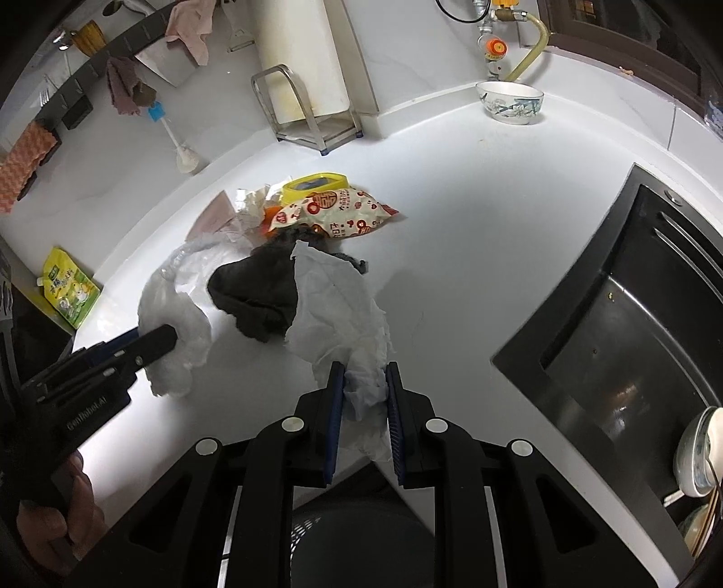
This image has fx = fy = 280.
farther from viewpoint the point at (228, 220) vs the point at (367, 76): the point at (367, 76)
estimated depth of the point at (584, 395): 12.9 centimetres
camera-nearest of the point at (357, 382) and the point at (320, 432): the point at (320, 432)
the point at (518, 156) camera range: 27.5 centimetres
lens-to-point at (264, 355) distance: 20.9 centimetres
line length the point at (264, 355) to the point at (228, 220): 12.7 centimetres
